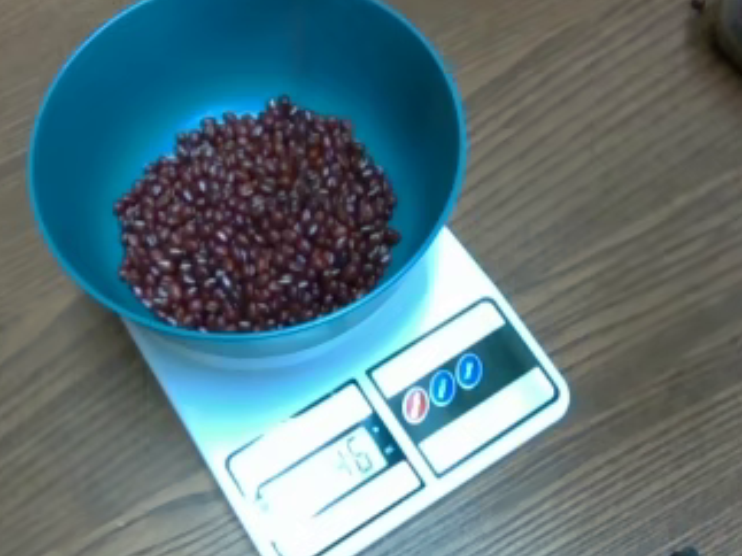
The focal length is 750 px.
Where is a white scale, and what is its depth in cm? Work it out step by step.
Pixel: (354, 444)
Edges: (207, 461), (499, 292)
Apparent span = √((499 - 207)² + (461 - 292)²) = 337 px
True span ≈ 15.2 cm
Distance = focal length · true span / apparent span = 750 · 15.2 / 337 = 33.8 cm
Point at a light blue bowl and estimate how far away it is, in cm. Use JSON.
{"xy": [244, 145], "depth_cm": 34.4}
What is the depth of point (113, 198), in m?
0.34
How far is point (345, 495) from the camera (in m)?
0.32
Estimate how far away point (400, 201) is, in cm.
33.5
